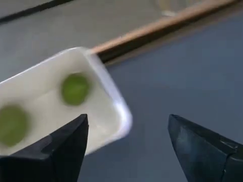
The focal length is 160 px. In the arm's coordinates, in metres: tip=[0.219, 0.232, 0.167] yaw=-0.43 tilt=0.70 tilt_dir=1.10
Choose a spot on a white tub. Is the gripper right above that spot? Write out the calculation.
White tub: at (47, 101)
Spot straight below the gripper: (117, 140)
Offset right in the picture ≈ -0.121 m
Offset up in the picture ≈ 0.064 m
Picture right, in the arm's axes = (cos(yaw), sin(yaw)) = (cos(-0.43), sin(-0.43)) = (0.909, -0.417)
Picture up, in the arm's axes = (-sin(yaw), cos(yaw)) = (0.417, 0.909)
Move = offset right × picture right + offset up × picture up = -0.121 × (0.909, -0.417) + 0.064 × (0.417, 0.909) = (-0.083, 0.109) m
New position = tip + move = (0.219, 0.232) + (-0.083, 0.109) = (0.136, 0.341) m
Length of the move = √((-0.083)² + 0.109²) = 0.137 m
Lined up (within 0.02 m)? 0.137 ≥ 0.02, so no
